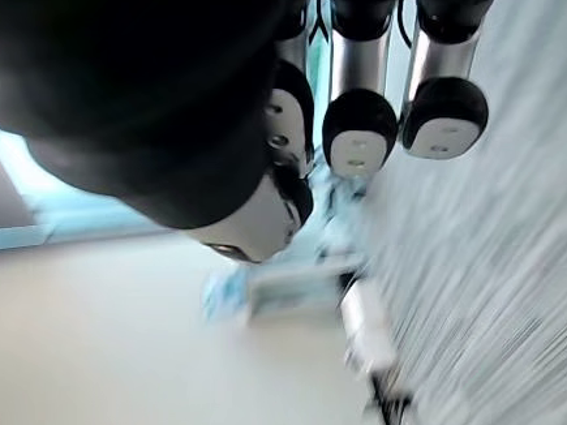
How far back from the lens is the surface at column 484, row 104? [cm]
12.5
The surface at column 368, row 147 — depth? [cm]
14.6
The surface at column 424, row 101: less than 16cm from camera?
yes
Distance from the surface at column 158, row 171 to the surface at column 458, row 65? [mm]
91
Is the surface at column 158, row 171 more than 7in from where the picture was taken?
no
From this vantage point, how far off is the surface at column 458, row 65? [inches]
4.5
